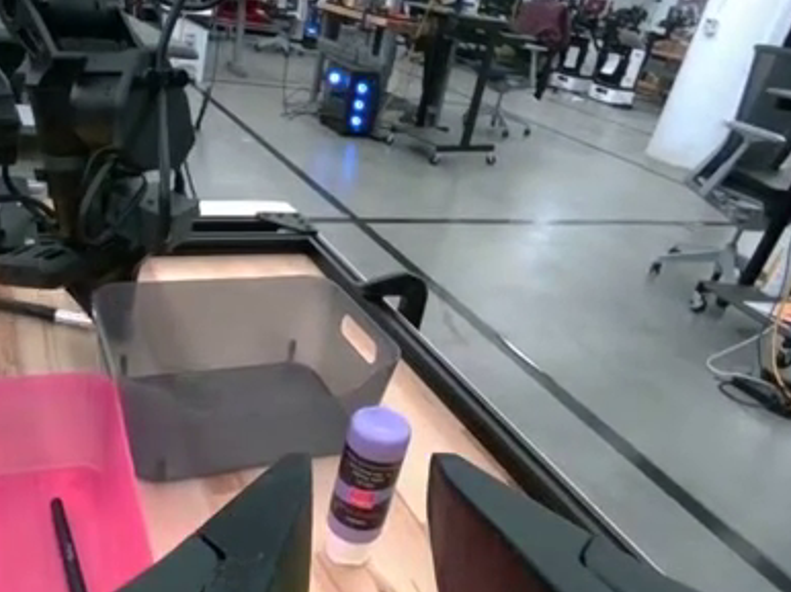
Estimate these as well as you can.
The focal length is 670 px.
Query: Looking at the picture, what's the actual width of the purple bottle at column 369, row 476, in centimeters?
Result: 3.3 centimeters
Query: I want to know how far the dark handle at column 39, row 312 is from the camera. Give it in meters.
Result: 0.586 meters
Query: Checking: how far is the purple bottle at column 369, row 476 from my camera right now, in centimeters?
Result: 35.9 centimeters
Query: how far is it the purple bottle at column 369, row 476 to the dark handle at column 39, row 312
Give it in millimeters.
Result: 368 millimeters
